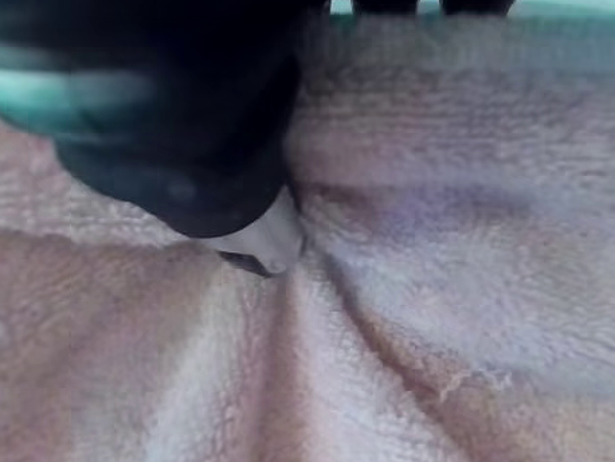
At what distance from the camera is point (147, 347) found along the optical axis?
3.78 inches

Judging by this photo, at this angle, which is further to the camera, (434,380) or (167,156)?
(434,380)

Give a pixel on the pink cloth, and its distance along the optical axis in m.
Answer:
(437,320), 0.095 m

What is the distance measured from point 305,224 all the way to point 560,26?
64mm

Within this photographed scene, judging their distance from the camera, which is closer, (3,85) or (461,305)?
(3,85)

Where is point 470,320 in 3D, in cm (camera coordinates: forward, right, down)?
(9.5, 3.9, 2.1)

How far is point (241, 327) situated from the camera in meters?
0.096

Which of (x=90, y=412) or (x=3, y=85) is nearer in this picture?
(x=3, y=85)

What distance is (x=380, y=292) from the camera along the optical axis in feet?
0.316

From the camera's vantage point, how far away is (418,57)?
77 millimetres

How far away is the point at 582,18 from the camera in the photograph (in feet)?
0.246

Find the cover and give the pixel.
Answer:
(396, 157)

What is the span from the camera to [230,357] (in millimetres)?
95

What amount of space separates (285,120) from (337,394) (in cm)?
6.3

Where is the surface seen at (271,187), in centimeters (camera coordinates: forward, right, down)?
(7.5, -0.7, -0.8)

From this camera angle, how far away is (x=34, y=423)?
95 millimetres

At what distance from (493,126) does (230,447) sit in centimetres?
9.1

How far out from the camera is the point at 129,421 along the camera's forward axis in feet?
0.310

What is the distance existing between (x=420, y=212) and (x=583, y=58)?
0.044 meters
